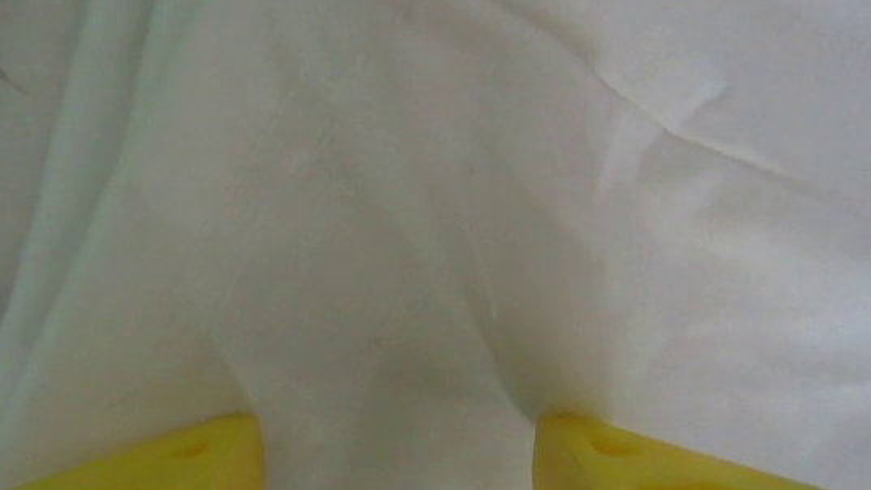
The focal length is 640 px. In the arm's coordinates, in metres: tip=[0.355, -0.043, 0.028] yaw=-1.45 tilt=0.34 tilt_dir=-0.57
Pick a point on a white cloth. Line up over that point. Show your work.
White cloth: pixel (469, 124)
Going straight down, the gripper lands at: (384, 414)
Error right in the picture: about 0.014 m
Error up in the picture: about 0.047 m
Picture right, in the arm's axes = (cos(yaw), sin(yaw)) = (cos(-1.45), sin(-1.45)) = (0.121, -0.993)
Picture up, in the arm's axes = (-sin(yaw), cos(yaw)) = (0.993, 0.121)
Move = error right * picture right + error up * picture up = 0.014 * (0.121, -0.993) + 0.047 * (0.993, 0.121) = (0.048, -0.008) m
Goal = tip + move = (0.355, -0.043) + (0.048, -0.008) = (0.403, -0.051) m
Length of the move = sqrt(0.048^2 + (-0.008)^2) = 0.049 m
Lined up already (within 0.02 m)? 0.049 >= 0.02, so no
